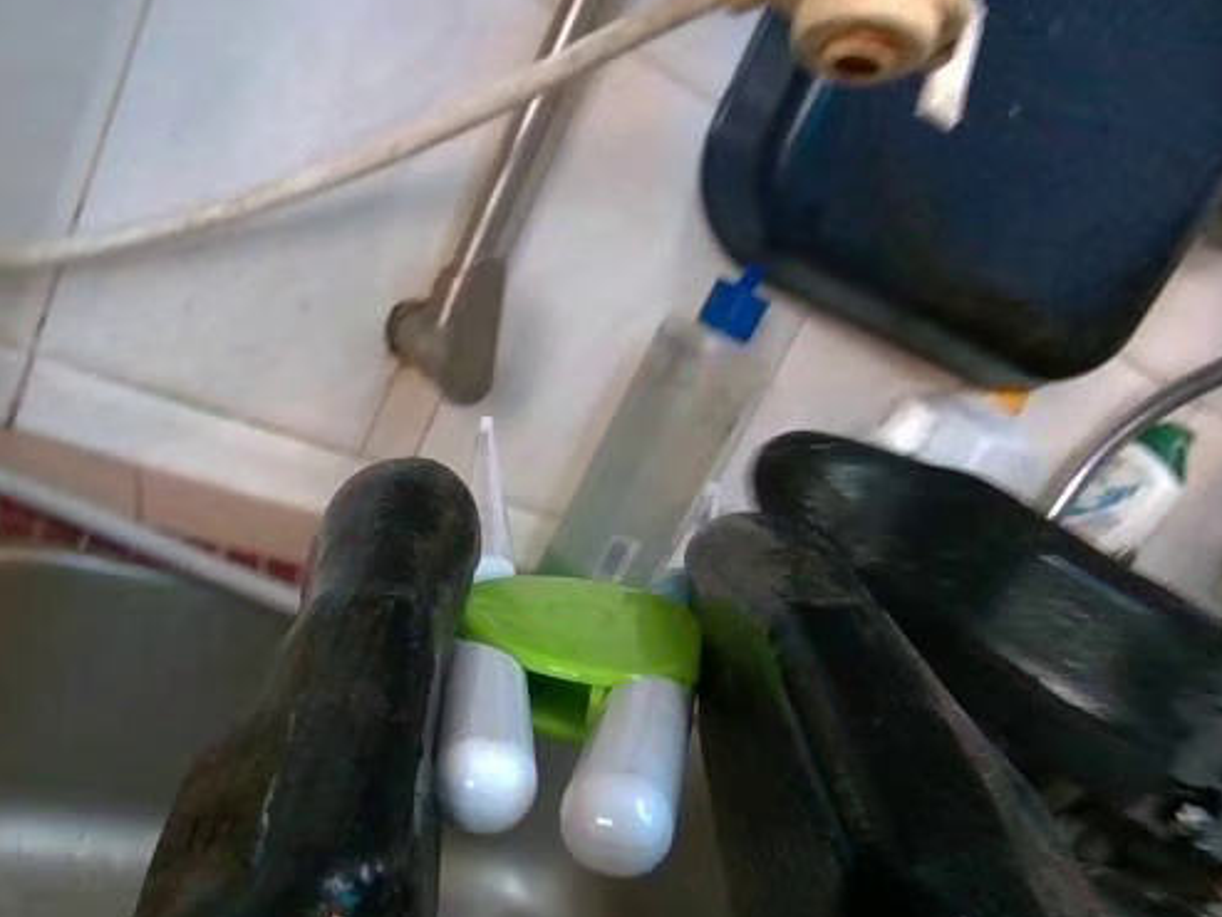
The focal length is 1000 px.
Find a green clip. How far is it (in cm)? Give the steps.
Position in the image: (573, 628)
Opposite edges: (505, 653), (697, 669)
Size in the image = sqrt((697 - 505)^2 + (669 - 653)^2) = 193 px
Physical size ≈ 1.8 cm
Distance = focal length * physical size / size in the image = 1000 * 1.8 / 193 = 9.3 cm
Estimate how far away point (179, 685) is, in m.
0.439
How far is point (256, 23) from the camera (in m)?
0.426
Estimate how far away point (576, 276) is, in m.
0.529
